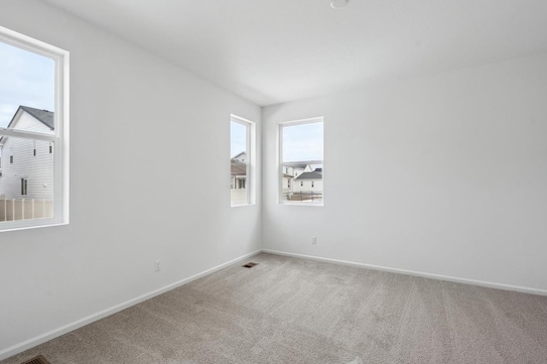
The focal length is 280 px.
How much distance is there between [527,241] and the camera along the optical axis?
11.3 ft

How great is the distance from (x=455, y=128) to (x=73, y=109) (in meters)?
4.27

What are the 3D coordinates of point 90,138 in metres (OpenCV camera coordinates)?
(-1.66, -0.39, 2.46)

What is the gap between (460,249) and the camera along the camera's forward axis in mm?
3749

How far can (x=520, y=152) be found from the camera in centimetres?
347

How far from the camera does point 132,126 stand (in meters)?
2.83

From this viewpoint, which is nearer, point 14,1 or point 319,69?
point 14,1

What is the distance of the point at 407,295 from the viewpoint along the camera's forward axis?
10.8ft

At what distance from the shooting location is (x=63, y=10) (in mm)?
2274

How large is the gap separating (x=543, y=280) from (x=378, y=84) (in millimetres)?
3019

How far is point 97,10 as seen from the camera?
2.30 meters

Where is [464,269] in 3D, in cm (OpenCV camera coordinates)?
(238, 110, 373)

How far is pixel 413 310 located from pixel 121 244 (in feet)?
9.75

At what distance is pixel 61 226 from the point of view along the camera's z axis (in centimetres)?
225

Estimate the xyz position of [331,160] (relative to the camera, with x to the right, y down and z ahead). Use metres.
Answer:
(0.91, -0.34, 4.57)

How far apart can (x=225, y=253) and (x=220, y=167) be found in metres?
1.28

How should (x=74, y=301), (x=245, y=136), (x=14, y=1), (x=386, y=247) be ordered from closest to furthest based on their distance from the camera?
(x=14, y=1)
(x=74, y=301)
(x=386, y=247)
(x=245, y=136)

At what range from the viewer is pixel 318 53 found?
3182 mm

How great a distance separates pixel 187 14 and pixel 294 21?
0.94 meters

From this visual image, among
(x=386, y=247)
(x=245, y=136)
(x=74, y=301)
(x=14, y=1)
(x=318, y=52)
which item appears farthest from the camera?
(x=245, y=136)

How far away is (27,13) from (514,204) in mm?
5130

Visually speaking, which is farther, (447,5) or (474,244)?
(474,244)

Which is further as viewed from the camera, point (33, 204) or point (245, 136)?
point (245, 136)
